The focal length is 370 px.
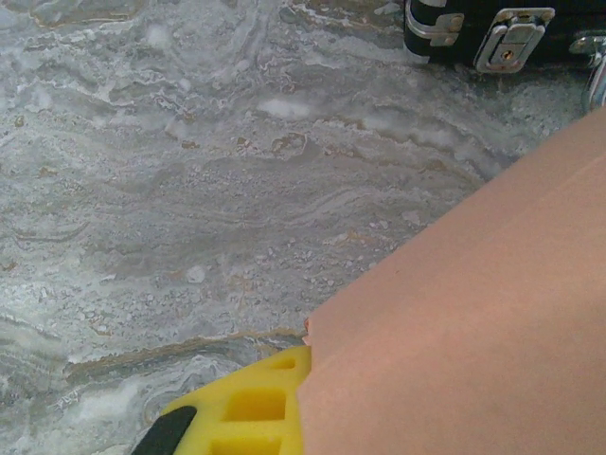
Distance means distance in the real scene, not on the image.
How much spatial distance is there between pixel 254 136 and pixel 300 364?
0.176 m

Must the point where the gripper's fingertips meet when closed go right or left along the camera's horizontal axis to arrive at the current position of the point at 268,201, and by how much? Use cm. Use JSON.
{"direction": "left", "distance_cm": 2.4}

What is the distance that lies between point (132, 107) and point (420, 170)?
191 mm

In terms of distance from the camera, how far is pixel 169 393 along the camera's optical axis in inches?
7.76

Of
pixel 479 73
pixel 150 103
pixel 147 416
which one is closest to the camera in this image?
pixel 147 416

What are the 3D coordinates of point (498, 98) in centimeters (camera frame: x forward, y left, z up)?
(21.9, -11.3, 7.7)

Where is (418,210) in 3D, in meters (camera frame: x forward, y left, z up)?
(0.207, -0.062, 0.010)

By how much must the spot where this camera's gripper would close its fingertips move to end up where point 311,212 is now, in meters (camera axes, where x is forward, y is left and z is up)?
(0.121, -0.001, 0.044)

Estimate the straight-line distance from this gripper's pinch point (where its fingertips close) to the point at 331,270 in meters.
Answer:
0.113

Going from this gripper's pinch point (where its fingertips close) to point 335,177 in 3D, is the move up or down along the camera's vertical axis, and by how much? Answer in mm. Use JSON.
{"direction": "up", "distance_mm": 64}

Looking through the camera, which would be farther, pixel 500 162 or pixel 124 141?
pixel 124 141

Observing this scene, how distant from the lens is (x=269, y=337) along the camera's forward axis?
0.653 ft

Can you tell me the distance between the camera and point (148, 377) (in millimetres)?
201

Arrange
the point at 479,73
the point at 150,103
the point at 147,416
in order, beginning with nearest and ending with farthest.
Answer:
the point at 147,416
the point at 479,73
the point at 150,103

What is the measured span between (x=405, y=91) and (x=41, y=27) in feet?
0.884

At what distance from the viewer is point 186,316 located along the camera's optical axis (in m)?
0.207

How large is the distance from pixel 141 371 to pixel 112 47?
219 mm

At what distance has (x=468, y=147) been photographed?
0.700 ft

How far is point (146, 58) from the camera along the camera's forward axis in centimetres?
25.5

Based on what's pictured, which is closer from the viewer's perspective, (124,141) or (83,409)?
(83,409)

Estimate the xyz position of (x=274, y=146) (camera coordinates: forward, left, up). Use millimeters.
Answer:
(227, 20, 50)

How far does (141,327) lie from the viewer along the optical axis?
0.208 meters

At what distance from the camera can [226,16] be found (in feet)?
0.839

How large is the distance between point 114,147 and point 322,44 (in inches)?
5.96

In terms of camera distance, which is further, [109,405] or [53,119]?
[53,119]

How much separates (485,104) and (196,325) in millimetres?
210

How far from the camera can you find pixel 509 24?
17.9 cm
